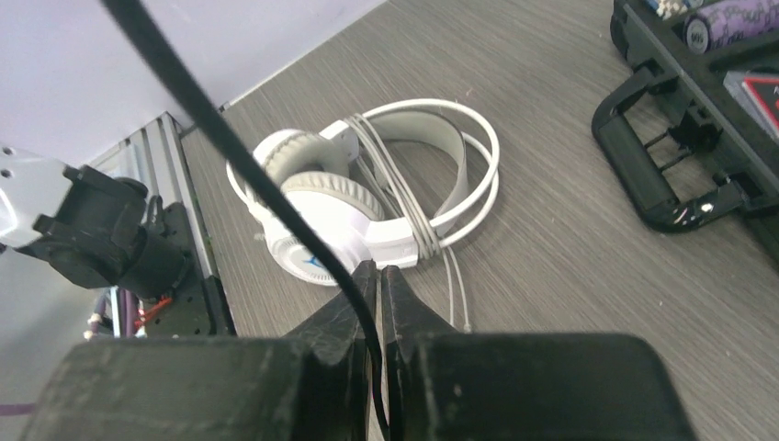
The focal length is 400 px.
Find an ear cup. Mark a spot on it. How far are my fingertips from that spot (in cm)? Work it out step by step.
Where the fingertips would meet: at (376, 273), depth ≈ 14.9 cm
Ear cup: at (322, 183), depth ≈ 30.4 cm
Forward = object depth - fingertip depth = 30.4 - 14.9 = 15.5 cm
Right of the fingertips ≈ -4.4 cm
Down from the fingertips ≈ -5.0 cm
Straight-line distance = √(forward² + right² + down²) = √(15.5² + (-4.4)² + (-5.0)²) = 16.9 cm
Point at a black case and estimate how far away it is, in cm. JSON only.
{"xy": [715, 132], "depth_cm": 27.5}
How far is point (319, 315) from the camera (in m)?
0.095
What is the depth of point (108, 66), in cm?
54.3
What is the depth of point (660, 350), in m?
0.262
